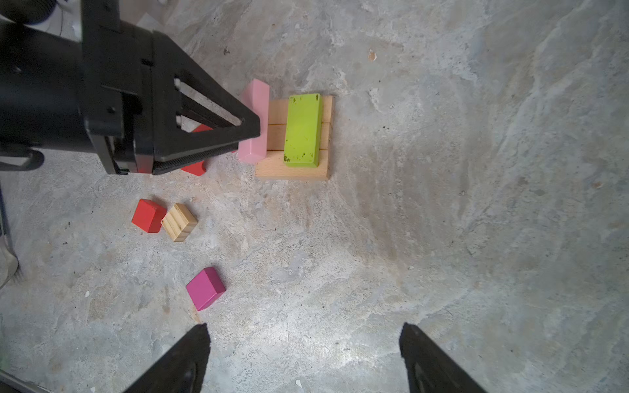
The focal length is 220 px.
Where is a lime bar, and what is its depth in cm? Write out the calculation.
Position in the image: (303, 131)
Opposite edges: (300, 167), (306, 94)
Size in pixels = √((306 - 300)² + (167 - 94)²) = 73 px
Physical size ≈ 6.3 cm
Distance from the camera = focal length × physical size / size in pixels = 220 × 6.3 / 73 = 19.0 cm
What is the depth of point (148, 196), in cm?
28.5
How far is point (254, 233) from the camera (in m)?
0.236
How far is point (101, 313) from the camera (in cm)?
28.8
